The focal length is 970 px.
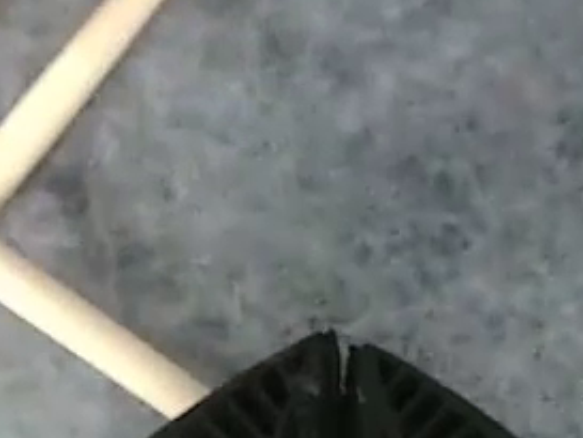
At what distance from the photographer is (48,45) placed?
12.1 cm

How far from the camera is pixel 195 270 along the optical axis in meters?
0.127

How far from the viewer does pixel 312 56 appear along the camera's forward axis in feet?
0.395

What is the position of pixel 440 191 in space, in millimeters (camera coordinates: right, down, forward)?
(19, -4, 124)

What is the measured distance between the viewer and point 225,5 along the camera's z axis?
11.9 centimetres

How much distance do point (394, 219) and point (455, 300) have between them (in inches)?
0.55

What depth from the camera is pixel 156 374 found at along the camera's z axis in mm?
125

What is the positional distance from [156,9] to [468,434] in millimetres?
62

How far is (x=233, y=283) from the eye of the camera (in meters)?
0.127

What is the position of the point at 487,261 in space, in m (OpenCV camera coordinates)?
(0.026, 0.006, 0.126)

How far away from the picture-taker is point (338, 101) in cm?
12.2

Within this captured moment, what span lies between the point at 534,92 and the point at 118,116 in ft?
0.172

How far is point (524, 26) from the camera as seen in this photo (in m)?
0.119

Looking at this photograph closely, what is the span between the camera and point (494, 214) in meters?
0.125

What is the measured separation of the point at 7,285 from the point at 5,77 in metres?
0.025

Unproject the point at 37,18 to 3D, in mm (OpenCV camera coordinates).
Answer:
(-30, -24, 120)
